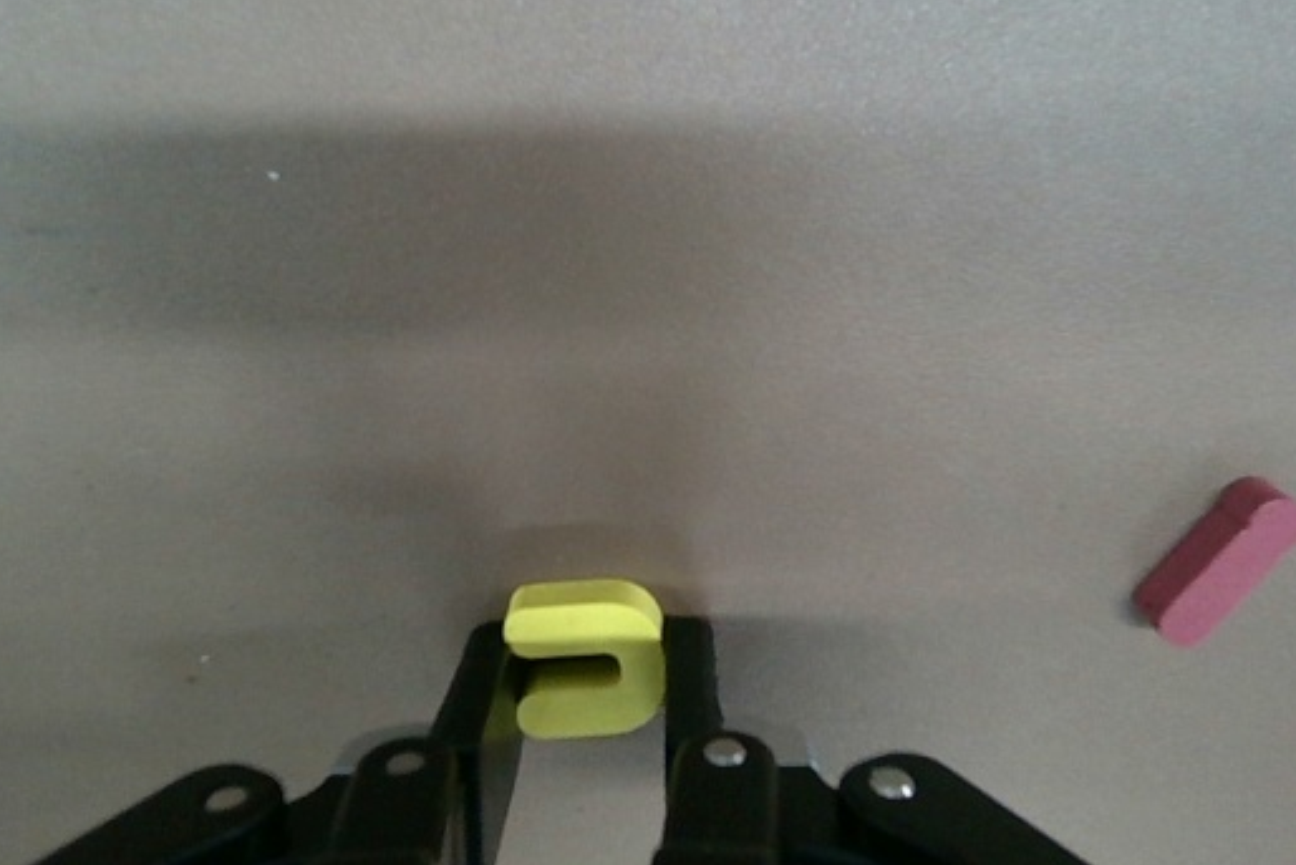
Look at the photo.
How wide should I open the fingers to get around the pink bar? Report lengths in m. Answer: 0.013
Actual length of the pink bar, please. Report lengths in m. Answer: 0.028
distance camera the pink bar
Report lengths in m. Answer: 0.148
